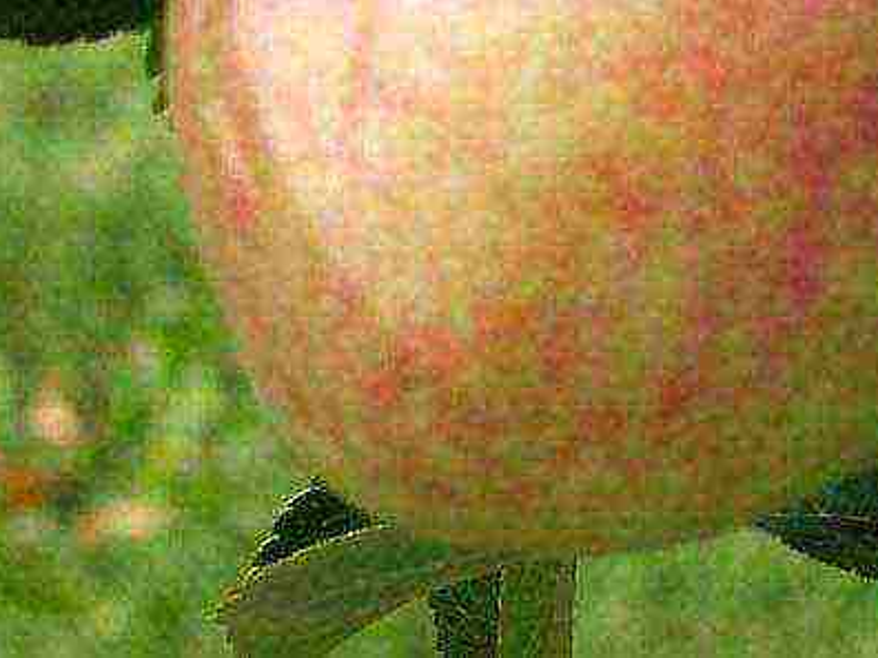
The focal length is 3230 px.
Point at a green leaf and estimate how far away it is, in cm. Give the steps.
Position in the image: (338, 590)
Opposite edges: (225, 625), (502, 557)
Apparent size = √((502 - 225)² + (625 - 557)²) = 285 px
True size ≈ 2.5 cm
Distance = focal length × true size / apparent size = 3230 × 2.5 / 285 = 28.3 cm
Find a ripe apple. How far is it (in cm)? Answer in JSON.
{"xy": [635, 69], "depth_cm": 23.2}
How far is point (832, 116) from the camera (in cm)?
23.4
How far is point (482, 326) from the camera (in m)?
0.238
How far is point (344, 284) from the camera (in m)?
0.242
